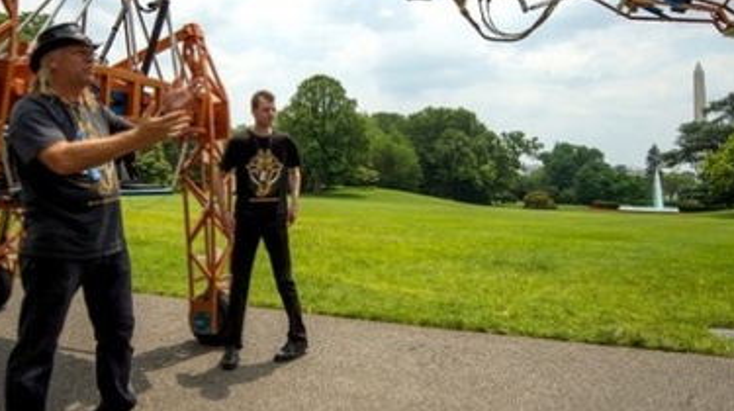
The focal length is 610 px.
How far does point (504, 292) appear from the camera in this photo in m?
10.6

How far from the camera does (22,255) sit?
3370 millimetres

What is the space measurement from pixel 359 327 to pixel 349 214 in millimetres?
27429

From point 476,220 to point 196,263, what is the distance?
28524 mm

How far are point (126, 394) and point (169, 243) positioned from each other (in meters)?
12.1

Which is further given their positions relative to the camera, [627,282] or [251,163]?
[627,282]

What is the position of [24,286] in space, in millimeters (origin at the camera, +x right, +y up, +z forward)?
(-1972, -469, 3384)

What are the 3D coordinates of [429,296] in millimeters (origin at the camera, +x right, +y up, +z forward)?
(959, -1426, 9856)

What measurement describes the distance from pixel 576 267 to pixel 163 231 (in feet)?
38.8

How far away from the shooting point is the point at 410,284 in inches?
439

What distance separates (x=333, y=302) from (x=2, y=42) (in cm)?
568

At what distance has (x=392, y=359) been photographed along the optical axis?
629cm

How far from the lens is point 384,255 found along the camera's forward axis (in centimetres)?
1555

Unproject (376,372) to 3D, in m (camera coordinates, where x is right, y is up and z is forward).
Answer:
(0.08, -1.56, 5.82)

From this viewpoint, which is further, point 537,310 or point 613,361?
point 537,310

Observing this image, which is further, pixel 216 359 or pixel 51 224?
pixel 216 359

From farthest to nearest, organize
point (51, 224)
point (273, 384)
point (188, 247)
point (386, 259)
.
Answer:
point (386, 259) → point (188, 247) → point (273, 384) → point (51, 224)

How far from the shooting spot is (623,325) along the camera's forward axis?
8.17m

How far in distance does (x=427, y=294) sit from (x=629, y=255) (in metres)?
9.65

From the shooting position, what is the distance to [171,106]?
3.14 metres

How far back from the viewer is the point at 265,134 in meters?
6.15

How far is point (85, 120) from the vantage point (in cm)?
363

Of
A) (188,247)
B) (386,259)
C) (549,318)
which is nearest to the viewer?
(188,247)
